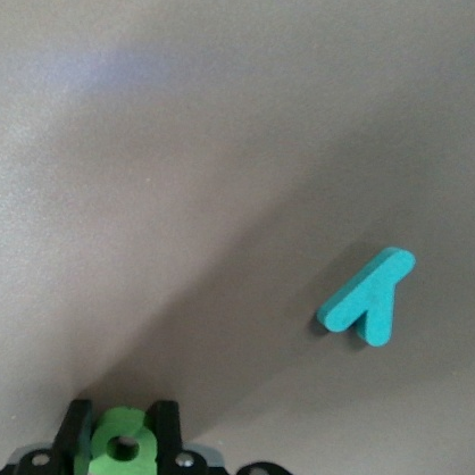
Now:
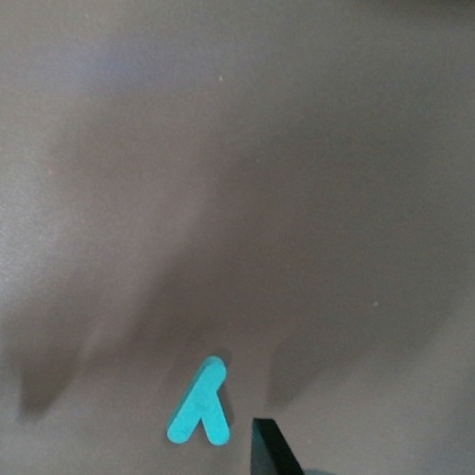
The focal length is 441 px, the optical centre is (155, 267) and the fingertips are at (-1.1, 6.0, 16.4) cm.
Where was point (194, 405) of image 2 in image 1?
[365, 294]
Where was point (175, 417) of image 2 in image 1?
[337, 304]
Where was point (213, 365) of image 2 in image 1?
[397, 256]
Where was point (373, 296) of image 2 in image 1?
out of view
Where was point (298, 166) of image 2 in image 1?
out of view
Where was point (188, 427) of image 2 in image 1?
[348, 317]
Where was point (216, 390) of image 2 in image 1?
[395, 282]
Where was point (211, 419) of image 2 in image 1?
[378, 313]
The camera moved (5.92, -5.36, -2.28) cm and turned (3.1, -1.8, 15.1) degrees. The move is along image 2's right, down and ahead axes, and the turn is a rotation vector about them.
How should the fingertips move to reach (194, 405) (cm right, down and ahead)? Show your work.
In image 1: (365, 294)
Lens distortion: small
Without the rotation = (365, 294) rotated by (-3.1, 1.8, -15.1) degrees = (385, 260)
Shift in x = 385 - 194 = 191 px
Pixels from centre = 385 - 155 = 230 px
Depth = (focal length * move right - pixels from centre * move ahead) / shift = (441 * 5.92 - 230 * (-2.28)) / 191 = (2610.72 - (-524.4)) / 191 = 3135.12 / 191 = 16.4 cm
Right of the camera = (x - centre x) * depth / focal length = (194 - 155) * 16.4 / 441 = 1.5 cm
Down from the camera = (y - centre y) * depth / focal length = (405 - 267) * 16.4 / 441 = 5.1 cm
Offset = (right, down, depth) - fingertips = (1.5, 5.1, 16.4) - (-1.1, 6.0, 16.4) = (2.6, -0.9, 0.0) cm
If I closed now, would that point be between the fingertips? maybe
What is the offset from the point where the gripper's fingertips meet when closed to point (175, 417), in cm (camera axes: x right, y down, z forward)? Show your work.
In image 1: (337, 304)
Lens distortion: small
Without the rotation = (337, 304) rotated by (-3.1, 1.8, -15.1) degrees = (360, 277)
Shift in x = 360 - 175 = 185 px
Pixels from centre = 360 - 155 = 205 px
Depth = (focal length * move right - pixels from centre * move ahead) / shift = (441 * 5.92 - 205 * (-2.28)) / 185 = (2610.72 - (-467.4)) / 185 = 3078.12 / 185 = 16.6 cm
Right of the camera = (x - centre x) * depth / focal length = (175 - 155) * 16.6 / 441 = 0.8 cm
Down from the camera = (y - centre y) * depth / focal length = (417 - 267) * 16.6 / 441 = 5.6 cm
Offset = (right, down, depth) - fingertips = (0.8, 5.6, 16.6) - (-1.1, 6.0, 16.4) = (1.9, -0.4, 0.2) cm
If I closed now, would that point be between the fingertips? yes
